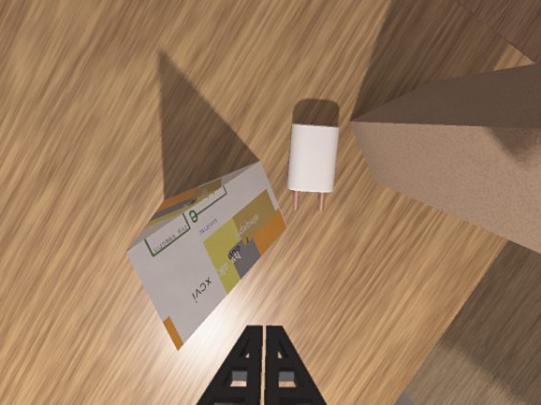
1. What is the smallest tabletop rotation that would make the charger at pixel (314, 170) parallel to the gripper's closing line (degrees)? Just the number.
86
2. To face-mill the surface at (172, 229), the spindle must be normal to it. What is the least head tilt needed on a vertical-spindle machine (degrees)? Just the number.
56
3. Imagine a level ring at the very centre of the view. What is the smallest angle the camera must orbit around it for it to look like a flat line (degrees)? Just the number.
76
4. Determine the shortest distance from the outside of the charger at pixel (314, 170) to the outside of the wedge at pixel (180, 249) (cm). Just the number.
1.2
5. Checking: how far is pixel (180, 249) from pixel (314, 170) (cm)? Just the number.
11.2
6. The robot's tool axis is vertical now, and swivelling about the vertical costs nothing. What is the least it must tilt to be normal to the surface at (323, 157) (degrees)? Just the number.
1
